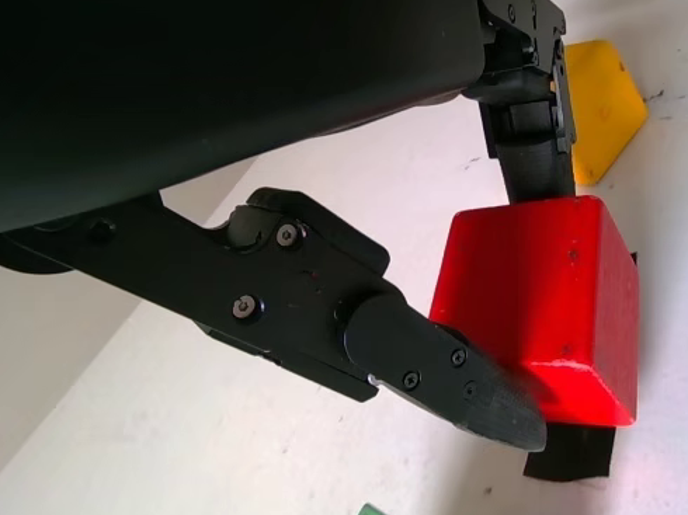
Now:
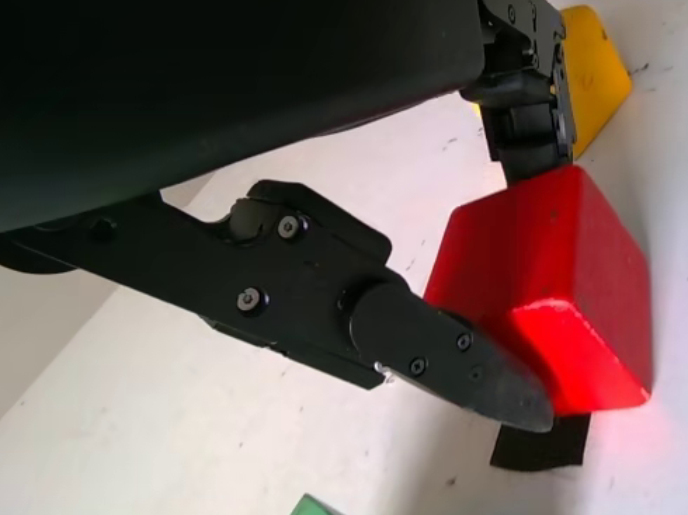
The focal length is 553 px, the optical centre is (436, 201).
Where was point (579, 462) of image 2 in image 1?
[606, 473]
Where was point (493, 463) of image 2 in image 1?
[526, 474]
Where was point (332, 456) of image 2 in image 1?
[373, 465]
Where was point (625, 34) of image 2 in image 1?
[640, 60]
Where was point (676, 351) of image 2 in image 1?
out of view
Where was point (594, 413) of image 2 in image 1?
[614, 428]
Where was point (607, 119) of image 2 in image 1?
[624, 146]
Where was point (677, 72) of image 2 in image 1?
out of view
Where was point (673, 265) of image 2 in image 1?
out of view
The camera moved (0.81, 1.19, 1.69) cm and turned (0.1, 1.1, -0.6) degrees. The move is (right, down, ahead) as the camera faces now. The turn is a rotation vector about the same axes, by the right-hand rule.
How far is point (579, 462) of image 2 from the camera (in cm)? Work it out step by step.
Same point in image 1: (606, 473)
Lens distortion: small
Corrected for the turn = (606, 473) rotated by (-0.1, -1.1, 0.6) degrees = (592, 474)
Parallax in x = 592 - 579 = 13 px
Pixels from centre = 592 - 436 = 156 px
Depth = (focal length · move right - pixels from centre · move ahead) / parallax = (553 · 0.81 - 156 · 1.69) / 13 = (447.93 - 263.64) / 13 = 184.29 / 13 = 14.2 cm
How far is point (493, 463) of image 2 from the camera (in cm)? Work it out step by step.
Same point in image 1: (526, 474)
Lens distortion: small
Corrected for the turn = (526, 474) rotated by (-0.1, -1.1, 0.6) degrees = (512, 475)
Parallax in x = 512 - 493 = 19 px
Pixels from centre = 512 - 436 = 76 px
Depth = (focal length · move right - pixels from centre · move ahead) / parallax = (553 · 0.81 - 76 · 1.69) / 19 = (447.93 - 128.44) / 19 = 319.49 / 19 = 16.8 cm
